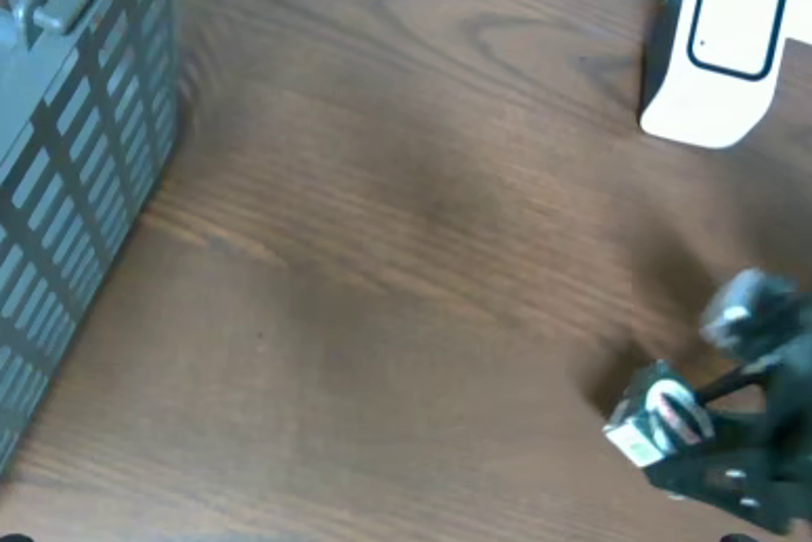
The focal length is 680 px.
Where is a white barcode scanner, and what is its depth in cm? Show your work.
Location: (720, 30)
Edges: (652, 40), (777, 66)
Size in pixels = √((777 − 652)² + (66 − 40)²) = 128 px
Actual size ≈ 9.8 cm
Distance from the camera = focal length × actual size / size in pixels = 680 × 9.8 / 128 = 52.1 cm
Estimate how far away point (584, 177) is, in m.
0.564
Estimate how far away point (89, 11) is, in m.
0.271
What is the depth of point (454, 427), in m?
0.495
